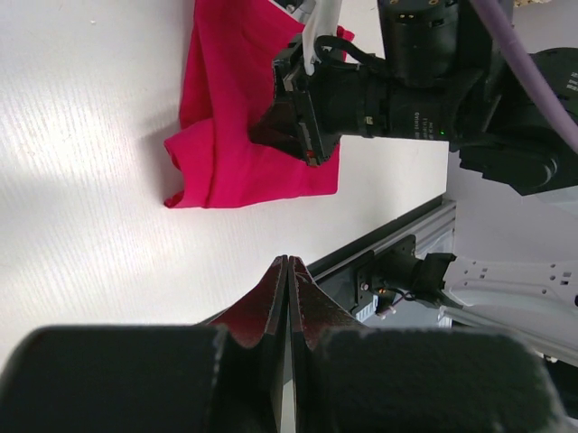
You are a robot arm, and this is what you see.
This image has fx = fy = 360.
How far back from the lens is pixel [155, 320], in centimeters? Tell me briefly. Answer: The depth is 36.2 centimetres.
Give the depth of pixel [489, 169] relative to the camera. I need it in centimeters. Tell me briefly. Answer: It's roughly 23.1 centimetres from the lens.
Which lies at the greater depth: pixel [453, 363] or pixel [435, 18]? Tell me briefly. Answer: My answer is pixel [435, 18].
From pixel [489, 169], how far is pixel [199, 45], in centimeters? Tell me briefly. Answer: About 26.7 centimetres, straight-line.
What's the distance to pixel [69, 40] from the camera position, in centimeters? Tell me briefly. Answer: I'd estimate 26.6 centimetres.
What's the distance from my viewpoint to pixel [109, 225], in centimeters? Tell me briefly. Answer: I'd say 31.3 centimetres.
